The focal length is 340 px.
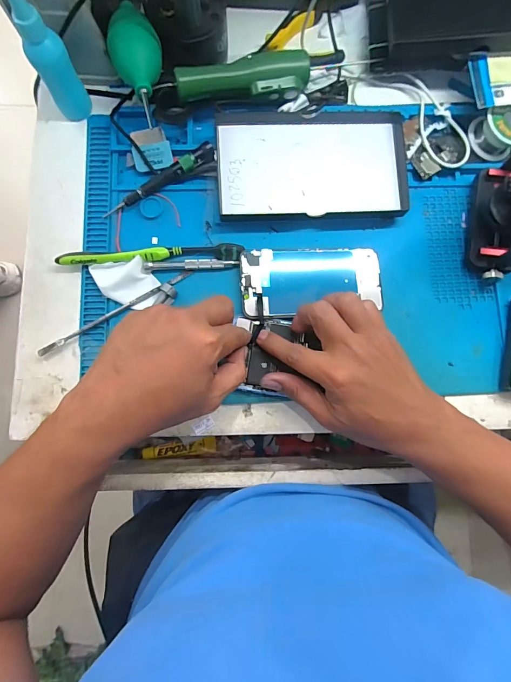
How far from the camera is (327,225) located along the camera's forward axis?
0.372 metres

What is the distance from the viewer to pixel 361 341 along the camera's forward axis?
0.283m

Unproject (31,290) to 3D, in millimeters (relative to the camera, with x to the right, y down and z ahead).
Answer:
(-229, -51, 351)

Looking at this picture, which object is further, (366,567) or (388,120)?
(388,120)

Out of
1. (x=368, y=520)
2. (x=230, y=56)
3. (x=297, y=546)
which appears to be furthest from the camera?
(x=230, y=56)

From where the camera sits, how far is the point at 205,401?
0.864 ft

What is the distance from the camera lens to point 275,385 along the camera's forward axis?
0.316m

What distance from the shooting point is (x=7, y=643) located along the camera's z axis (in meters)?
0.253

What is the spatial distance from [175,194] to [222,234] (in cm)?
6.6

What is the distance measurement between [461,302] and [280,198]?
221mm

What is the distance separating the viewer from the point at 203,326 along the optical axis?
0.249 meters

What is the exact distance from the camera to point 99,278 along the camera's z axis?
34.7cm

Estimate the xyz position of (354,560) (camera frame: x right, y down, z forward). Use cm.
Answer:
(7.5, 16.6, 26.1)

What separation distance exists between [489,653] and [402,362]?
0.186m

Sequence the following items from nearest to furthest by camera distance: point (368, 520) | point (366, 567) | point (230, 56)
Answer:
1. point (366, 567)
2. point (368, 520)
3. point (230, 56)

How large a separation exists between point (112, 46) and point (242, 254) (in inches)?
9.22

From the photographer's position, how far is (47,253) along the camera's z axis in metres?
0.357

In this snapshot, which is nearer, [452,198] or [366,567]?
[366,567]

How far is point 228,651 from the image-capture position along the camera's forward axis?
197mm

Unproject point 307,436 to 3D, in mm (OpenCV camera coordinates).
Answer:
(66, 121, 438)

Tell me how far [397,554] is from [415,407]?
114 mm

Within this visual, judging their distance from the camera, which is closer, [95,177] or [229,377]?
[229,377]

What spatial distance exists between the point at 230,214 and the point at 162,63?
0.173 m
